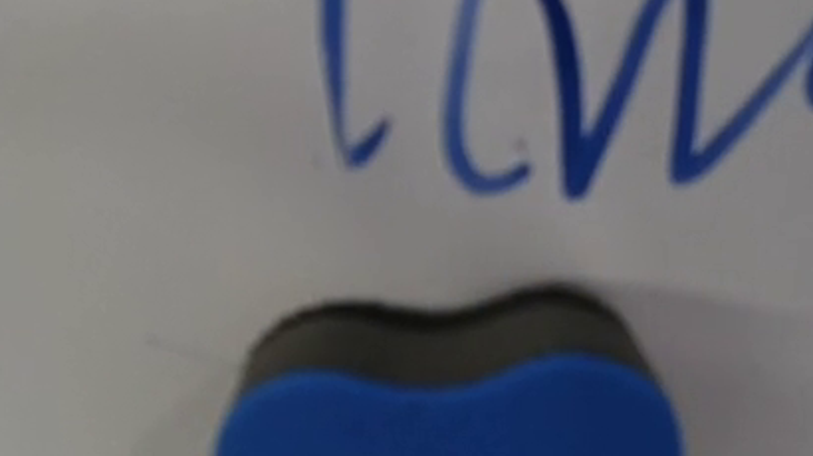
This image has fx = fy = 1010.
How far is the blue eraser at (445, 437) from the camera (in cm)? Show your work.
True span ≈ 3.8 cm
Edge pixels: (219, 437), (679, 437)
Span in pixels = 679 - 219 = 460 px
Distance = focal length * true span / span in pixels = 1010 * 3.8 / 460 = 8.3 cm
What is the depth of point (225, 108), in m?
0.09
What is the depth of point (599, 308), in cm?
9.5
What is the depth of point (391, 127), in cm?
9.1
